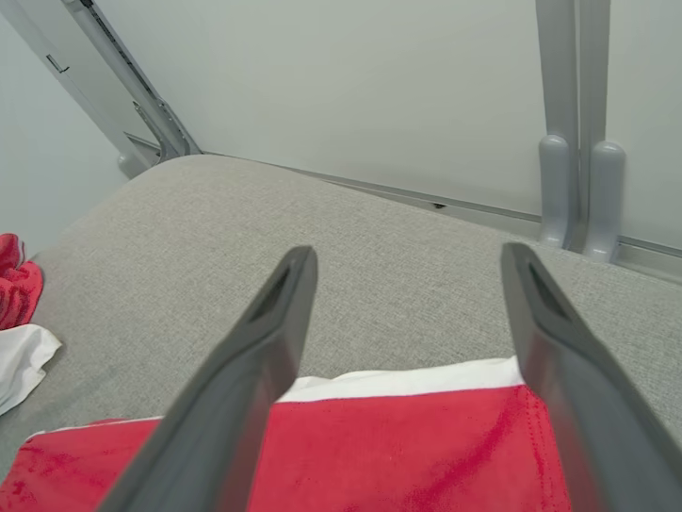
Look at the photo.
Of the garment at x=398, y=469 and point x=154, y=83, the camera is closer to the garment at x=398, y=469.
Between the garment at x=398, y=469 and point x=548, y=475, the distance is 2.7 inches.
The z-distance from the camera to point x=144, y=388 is 14.1 inches.
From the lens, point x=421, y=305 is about 12.5 inches away.
